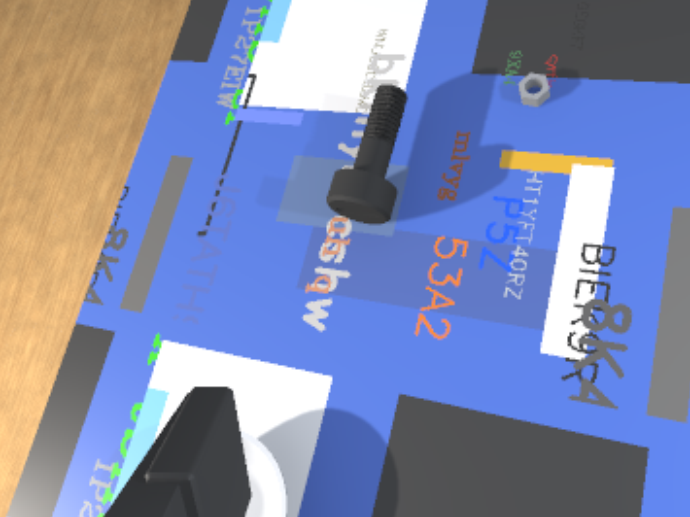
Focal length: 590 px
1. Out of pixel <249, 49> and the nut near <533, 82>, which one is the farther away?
Pixel <249, 49>.
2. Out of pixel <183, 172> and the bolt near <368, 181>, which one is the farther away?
Pixel <183, 172>.
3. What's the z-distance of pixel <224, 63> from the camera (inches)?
17.2in.
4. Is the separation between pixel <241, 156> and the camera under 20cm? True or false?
False.
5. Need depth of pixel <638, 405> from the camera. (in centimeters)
27.3cm.
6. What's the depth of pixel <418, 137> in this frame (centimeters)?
36.3cm.
